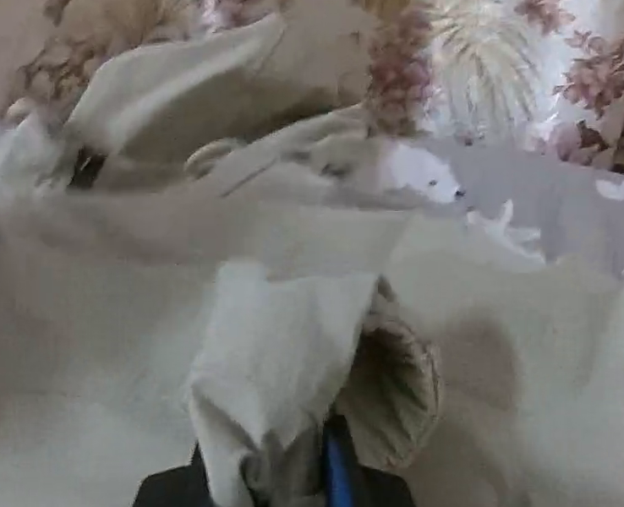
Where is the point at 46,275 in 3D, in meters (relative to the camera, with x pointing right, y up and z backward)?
(-0.105, -0.008, -0.187)

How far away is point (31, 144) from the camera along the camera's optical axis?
9.43 inches

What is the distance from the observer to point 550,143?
36.1cm

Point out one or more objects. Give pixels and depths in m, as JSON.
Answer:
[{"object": "large pale cream garment", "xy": [68, 382], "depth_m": 0.161}]

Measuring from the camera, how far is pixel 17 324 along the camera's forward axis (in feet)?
0.573

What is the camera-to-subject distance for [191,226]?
0.207m

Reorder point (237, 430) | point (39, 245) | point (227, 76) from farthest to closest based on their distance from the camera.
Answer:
point (227, 76), point (39, 245), point (237, 430)

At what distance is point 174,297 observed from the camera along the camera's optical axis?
0.183 meters

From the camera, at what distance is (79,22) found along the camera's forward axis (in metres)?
0.401

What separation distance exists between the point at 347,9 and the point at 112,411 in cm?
34.2

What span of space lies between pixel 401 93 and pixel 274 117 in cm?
18.9

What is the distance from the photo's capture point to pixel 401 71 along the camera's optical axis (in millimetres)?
438

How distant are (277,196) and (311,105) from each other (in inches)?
4.70

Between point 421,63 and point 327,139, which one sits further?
point 421,63

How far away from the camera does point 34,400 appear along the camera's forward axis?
0.157m

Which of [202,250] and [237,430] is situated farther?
[202,250]

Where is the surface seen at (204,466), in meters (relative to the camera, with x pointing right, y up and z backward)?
(-0.020, -0.041, -0.093)

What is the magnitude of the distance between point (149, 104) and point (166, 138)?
0.022 meters
